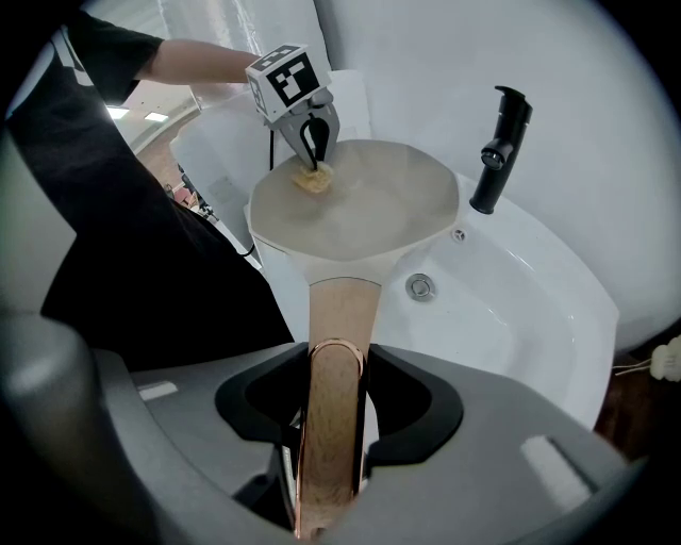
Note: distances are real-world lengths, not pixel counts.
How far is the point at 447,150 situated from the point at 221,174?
51.3 cm

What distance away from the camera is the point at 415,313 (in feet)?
0.823

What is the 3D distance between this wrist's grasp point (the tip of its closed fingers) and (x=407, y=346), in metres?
0.174

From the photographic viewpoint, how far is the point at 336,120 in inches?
8.24

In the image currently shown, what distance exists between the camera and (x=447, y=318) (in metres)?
0.229

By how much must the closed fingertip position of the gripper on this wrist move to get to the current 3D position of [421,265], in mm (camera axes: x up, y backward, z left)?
(60, -175, -156)

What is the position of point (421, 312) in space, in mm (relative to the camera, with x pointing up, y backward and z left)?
(-72, -248, -134)

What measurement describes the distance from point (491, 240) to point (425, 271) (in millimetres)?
124

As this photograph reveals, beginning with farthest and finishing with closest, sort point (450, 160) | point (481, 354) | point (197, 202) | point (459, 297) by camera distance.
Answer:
point (197, 202) → point (450, 160) → point (459, 297) → point (481, 354)

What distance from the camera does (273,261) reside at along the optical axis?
249 millimetres

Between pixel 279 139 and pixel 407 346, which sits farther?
pixel 279 139

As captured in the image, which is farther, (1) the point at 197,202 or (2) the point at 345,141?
(1) the point at 197,202

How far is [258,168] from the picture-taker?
32.2 centimetres

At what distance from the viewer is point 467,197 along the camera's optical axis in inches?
9.23

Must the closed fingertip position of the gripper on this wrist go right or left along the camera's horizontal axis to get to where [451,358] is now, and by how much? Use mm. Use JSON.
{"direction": "right", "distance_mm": 173}

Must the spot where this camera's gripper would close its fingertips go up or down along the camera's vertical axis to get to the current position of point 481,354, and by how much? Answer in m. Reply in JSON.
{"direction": "down", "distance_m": 0.078}

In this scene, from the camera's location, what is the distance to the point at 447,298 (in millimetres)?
242

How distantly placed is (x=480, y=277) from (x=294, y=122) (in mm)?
380

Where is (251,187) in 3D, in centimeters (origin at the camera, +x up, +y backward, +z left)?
(20.2, -34.4, 22.3)

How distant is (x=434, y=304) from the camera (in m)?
0.247

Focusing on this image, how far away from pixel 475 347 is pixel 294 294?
0.287m

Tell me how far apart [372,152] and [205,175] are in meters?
0.365

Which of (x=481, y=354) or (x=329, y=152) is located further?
(x=329, y=152)

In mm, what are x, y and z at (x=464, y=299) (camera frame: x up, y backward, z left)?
(-51, -230, -206)

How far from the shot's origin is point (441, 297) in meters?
0.248

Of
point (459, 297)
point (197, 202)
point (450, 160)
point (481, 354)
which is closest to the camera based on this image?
point (481, 354)

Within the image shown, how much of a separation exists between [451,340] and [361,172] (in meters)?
0.347
